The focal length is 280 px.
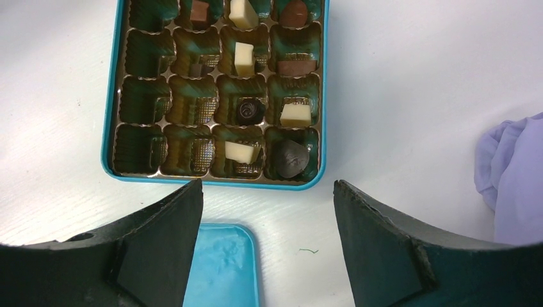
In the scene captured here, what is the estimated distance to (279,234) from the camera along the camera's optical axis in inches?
10.05

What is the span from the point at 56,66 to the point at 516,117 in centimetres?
46.6

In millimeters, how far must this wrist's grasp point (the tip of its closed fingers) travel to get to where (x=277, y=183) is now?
58

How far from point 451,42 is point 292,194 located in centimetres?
20.0

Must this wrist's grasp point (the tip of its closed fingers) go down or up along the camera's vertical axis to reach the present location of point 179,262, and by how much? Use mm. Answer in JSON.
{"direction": "down", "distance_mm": 26}

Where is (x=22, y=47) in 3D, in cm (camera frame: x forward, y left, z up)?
(32.1, 28.9, 12.6)

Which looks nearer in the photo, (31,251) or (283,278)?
(31,251)

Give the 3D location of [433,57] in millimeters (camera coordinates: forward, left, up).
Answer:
(250, -149, 88)

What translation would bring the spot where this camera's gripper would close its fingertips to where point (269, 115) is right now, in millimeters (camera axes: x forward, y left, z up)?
(79, -1, 49)

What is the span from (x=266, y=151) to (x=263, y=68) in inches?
2.98

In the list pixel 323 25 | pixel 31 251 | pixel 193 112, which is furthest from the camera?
pixel 193 112

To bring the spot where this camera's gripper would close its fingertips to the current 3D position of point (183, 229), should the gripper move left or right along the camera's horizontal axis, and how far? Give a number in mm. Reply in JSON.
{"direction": "left", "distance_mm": 34}

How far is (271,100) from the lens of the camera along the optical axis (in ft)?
0.761

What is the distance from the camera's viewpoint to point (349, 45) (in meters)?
0.263

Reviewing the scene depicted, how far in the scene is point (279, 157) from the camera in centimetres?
24.0

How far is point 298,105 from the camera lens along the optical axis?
0.782 feet

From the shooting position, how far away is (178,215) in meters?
0.107

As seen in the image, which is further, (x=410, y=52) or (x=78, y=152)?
(x=78, y=152)

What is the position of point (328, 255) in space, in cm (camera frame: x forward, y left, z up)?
(24.7, -5.2, -9.0)

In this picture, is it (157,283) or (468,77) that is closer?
(157,283)

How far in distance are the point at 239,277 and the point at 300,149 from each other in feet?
0.428

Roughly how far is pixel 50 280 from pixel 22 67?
1.267ft

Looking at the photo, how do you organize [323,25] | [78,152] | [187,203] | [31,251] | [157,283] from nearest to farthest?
[31,251]
[157,283]
[187,203]
[323,25]
[78,152]

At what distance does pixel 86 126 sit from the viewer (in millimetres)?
298

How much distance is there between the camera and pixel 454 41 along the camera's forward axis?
249 mm

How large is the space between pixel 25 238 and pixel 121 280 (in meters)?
0.327

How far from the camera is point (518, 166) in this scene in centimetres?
17.0
